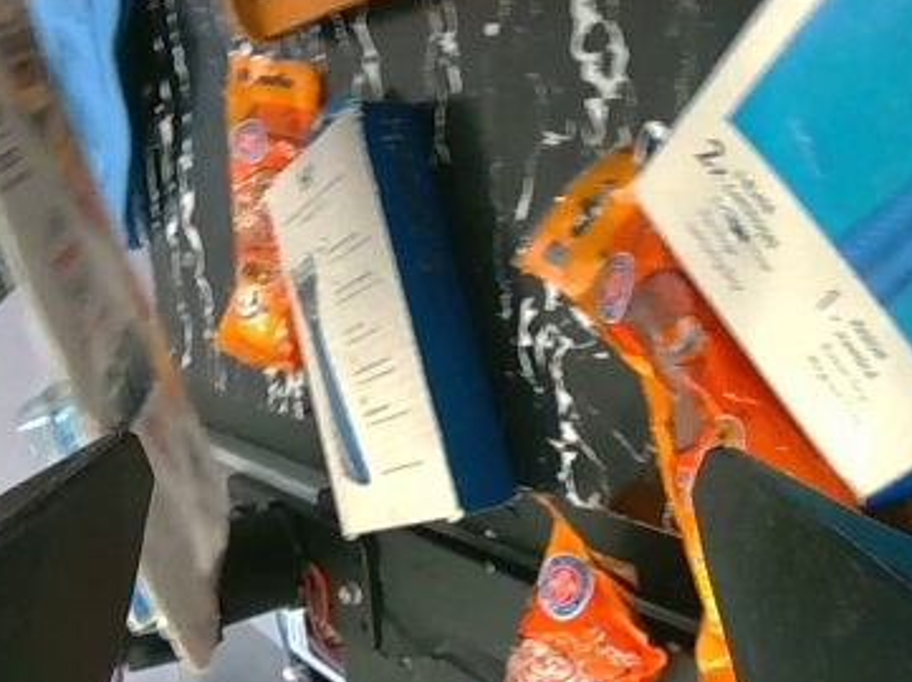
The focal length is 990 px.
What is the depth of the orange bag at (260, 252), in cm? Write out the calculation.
Physical size ≈ 17.8 cm
Opposite edges: (252, 365), (276, 62)
Size in pixels = √((276 - 252)² + (365 - 62)²) = 304 px
Depth = focal length · physical size / size in pixels = 990 · 17.8 / 304 = 58.0 cm
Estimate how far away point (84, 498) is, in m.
0.12
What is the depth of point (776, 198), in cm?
25.8
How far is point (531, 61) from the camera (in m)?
0.39
